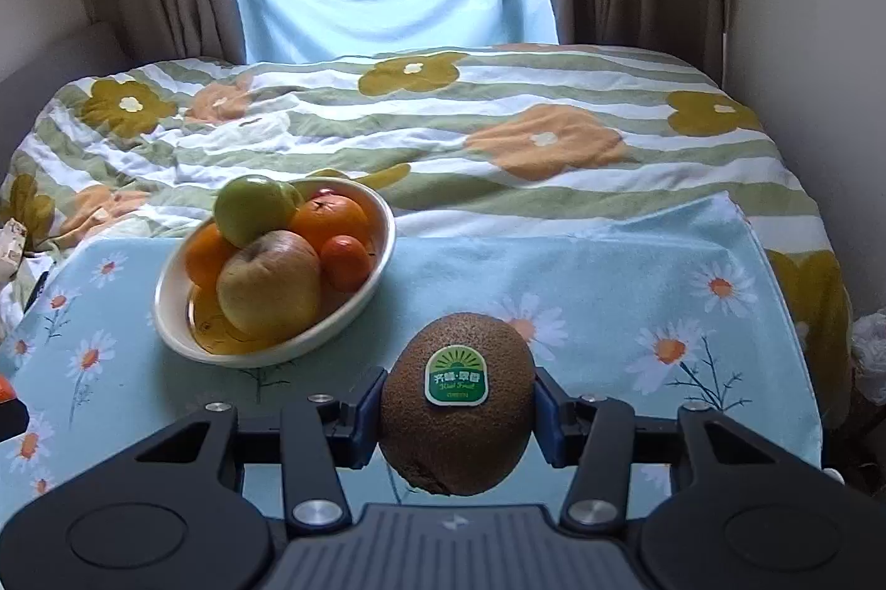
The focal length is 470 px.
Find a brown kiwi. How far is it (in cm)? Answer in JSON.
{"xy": [457, 433], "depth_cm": 11.1}
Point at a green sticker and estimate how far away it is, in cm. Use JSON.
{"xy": [455, 376], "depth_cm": 12.0}
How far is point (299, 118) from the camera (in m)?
1.019
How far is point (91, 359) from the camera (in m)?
0.319
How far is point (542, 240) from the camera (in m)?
0.366
